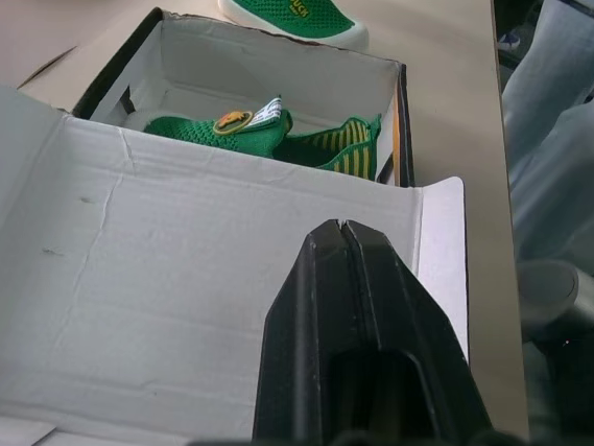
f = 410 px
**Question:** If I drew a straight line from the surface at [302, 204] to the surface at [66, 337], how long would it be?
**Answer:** Roughly 4.0 inches

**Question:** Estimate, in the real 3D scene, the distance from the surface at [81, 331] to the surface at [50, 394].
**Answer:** Roughly 0.8 inches

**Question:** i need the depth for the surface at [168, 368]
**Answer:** Roughly 5.6 inches

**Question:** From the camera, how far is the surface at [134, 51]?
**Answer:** Roughly 9.5 inches

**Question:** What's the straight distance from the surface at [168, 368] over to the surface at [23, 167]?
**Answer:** Roughly 4.1 inches

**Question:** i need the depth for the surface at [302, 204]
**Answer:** Roughly 7.1 inches

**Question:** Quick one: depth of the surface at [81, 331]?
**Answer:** Roughly 5.7 inches

